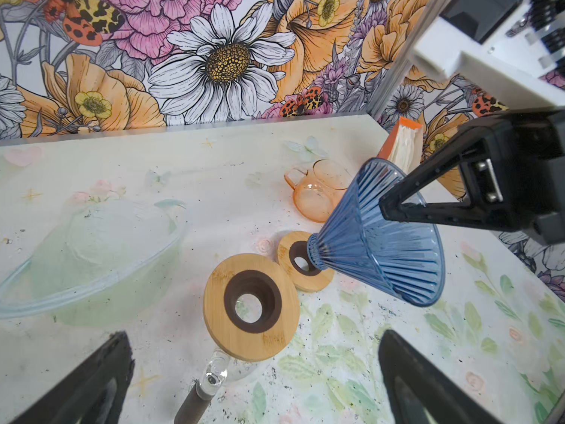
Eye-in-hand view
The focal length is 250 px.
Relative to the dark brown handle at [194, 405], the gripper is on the right.
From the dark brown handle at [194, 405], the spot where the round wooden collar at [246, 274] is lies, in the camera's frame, 1.8 inches right, 4.0 inches up and 1.6 inches forward.
